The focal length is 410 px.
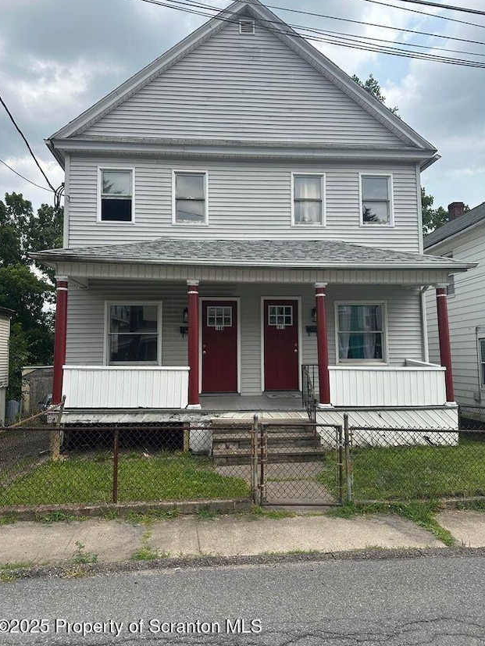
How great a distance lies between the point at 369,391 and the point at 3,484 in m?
6.25

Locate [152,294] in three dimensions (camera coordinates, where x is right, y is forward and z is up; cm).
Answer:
(-204, 933, 64)

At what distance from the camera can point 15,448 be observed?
29.1ft

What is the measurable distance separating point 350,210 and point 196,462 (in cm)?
687

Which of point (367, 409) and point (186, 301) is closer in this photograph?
point (367, 409)

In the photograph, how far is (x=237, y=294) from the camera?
951cm

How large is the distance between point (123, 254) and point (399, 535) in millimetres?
6301

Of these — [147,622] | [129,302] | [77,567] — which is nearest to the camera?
[147,622]

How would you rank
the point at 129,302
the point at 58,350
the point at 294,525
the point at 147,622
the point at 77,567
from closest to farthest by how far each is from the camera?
the point at 147,622
the point at 77,567
the point at 294,525
the point at 58,350
the point at 129,302

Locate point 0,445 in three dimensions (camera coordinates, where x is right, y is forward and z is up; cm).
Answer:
(-556, 942, -281)

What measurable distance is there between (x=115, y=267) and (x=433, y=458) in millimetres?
6424

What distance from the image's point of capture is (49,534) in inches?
165

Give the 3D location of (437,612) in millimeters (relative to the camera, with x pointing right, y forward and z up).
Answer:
(1395, 2937, -2070)

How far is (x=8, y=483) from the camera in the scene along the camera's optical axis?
5691mm

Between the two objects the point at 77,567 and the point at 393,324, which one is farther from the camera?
the point at 393,324

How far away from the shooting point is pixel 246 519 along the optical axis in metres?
4.57

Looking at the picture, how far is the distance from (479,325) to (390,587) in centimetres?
997

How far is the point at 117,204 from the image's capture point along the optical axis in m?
9.53

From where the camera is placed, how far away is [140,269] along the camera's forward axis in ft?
24.9

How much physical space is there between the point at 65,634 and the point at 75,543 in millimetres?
1379

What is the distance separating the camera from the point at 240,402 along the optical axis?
8.49 meters

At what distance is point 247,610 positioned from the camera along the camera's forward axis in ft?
9.69

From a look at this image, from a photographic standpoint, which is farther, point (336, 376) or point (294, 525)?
point (336, 376)
